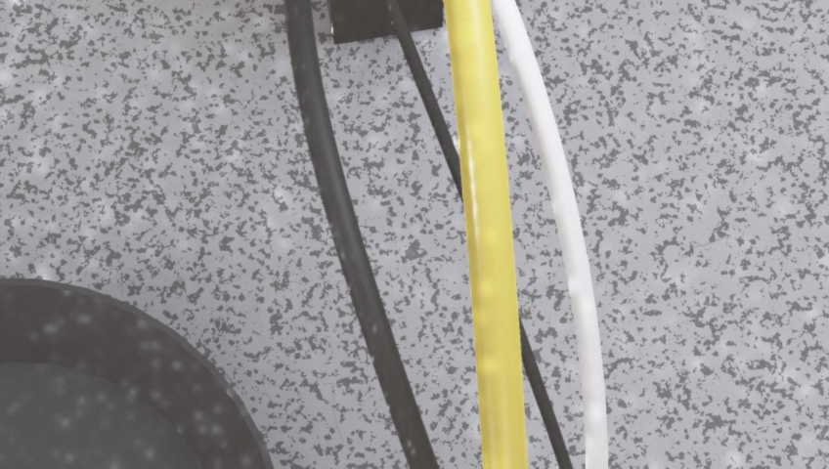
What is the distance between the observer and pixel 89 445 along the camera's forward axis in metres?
0.921

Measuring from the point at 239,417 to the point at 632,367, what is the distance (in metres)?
0.176

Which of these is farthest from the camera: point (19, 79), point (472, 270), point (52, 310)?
point (19, 79)

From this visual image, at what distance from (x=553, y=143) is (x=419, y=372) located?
25.0 cm

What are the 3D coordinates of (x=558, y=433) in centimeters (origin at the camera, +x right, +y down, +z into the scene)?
(4.7, 6.6, 70.5)

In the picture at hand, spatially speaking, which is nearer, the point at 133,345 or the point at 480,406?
the point at 480,406

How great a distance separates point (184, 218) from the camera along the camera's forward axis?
3.130 feet

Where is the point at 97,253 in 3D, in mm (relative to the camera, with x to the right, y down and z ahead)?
(-141, 8, 949)

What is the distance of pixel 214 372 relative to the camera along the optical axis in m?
0.888

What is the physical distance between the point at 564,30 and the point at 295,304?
17.7 centimetres

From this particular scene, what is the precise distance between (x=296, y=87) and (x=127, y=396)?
0.915 ft

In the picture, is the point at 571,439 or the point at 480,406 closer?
the point at 480,406

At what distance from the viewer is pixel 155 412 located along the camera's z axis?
92.5cm

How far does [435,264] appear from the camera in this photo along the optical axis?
948mm

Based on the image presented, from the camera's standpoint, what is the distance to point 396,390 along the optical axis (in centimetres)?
66.7

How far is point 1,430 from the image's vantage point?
3.027ft

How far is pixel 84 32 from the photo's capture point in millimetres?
979

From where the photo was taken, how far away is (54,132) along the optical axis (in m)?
0.966

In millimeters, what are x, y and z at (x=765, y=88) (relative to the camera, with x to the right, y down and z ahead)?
(159, -66, 972)

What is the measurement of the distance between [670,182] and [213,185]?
0.204 m

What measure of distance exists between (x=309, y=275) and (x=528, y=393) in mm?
110

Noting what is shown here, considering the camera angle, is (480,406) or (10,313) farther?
(10,313)

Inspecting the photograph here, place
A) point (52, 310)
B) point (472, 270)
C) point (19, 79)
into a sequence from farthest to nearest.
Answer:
1. point (19, 79)
2. point (52, 310)
3. point (472, 270)
